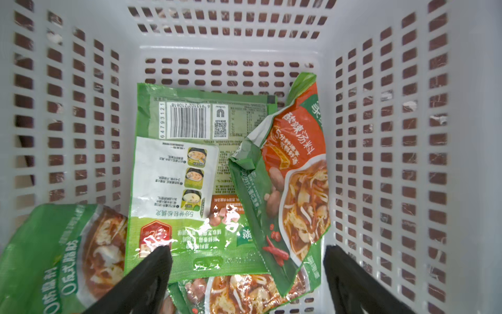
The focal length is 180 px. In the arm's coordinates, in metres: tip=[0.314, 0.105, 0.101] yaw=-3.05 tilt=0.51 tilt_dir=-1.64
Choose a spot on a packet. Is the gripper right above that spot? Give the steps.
Packet: at (278, 166)
Going straight down, the gripper lands at: (241, 217)
Error right in the picture ≈ 0.030 m
Error up in the picture ≈ 0.043 m
Picture right, in the arm's axes = (cos(yaw), sin(yaw)) = (cos(-3.05), sin(-3.05)) = (-0.996, -0.091)
Picture up, in the arm's axes = (-sin(yaw), cos(yaw)) = (0.091, -0.996)
Move = error right × picture right + error up × picture up = 0.030 × (-0.996, -0.091) + 0.043 × (0.091, -0.996) = (-0.026, -0.046) m
Goal = tip + move = (0.314, 0.105) + (-0.026, -0.046) = (0.288, 0.059) m
Distance to move = √((-0.026)² + (-0.046)²) = 0.053 m
Lined up (within 0.02 m)? 0.053 ≥ 0.02, so no
